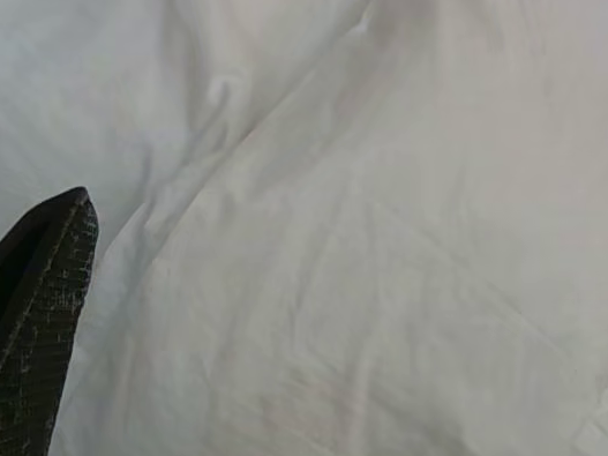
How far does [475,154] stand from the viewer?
1.547ft

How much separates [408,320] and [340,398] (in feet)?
0.206

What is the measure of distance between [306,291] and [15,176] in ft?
0.631

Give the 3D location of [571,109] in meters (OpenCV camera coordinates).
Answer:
(0.193, -0.085, 0.525)

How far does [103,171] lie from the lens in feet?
1.528

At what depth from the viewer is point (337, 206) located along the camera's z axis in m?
0.436

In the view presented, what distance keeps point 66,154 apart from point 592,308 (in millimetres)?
349

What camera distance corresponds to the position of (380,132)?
17.83 inches

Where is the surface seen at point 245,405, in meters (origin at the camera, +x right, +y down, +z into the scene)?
(-0.034, 0.105, 0.435)

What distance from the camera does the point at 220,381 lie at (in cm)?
43.2

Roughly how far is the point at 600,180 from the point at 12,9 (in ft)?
1.325

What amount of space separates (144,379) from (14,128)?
173mm

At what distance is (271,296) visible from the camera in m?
0.430

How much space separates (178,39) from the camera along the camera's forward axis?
48.5 centimetres

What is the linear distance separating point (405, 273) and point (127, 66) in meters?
0.219

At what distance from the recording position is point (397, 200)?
44.5cm

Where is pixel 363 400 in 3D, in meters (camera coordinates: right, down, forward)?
(0.037, 0.105, 0.445)

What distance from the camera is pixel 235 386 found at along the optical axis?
43.3 centimetres
